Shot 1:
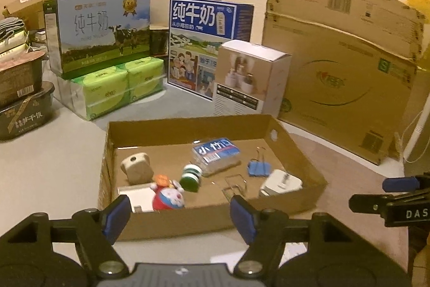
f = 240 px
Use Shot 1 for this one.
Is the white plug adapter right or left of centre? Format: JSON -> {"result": "right"}
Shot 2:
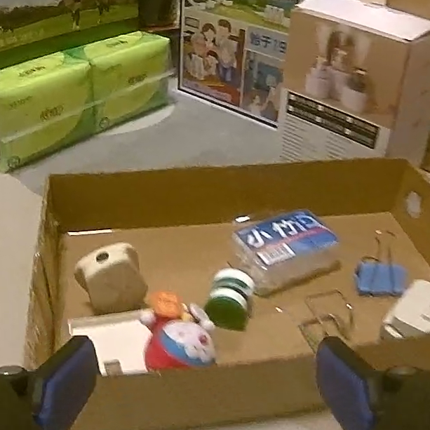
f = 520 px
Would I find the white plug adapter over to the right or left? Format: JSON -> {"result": "right"}
